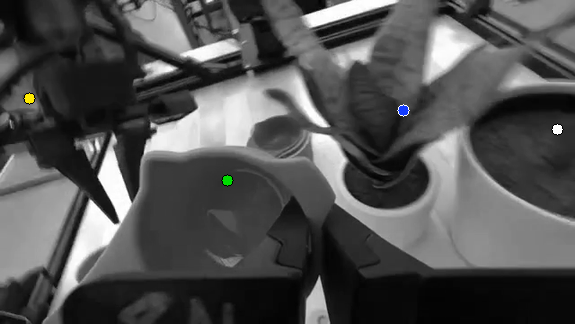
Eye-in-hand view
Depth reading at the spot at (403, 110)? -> 207 millimeters.
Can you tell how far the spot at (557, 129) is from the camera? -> 225 millimeters.
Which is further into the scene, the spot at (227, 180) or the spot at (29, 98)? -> The spot at (29, 98).
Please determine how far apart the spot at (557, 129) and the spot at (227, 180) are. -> 265 millimeters.
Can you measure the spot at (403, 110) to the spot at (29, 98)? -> 274 millimeters.
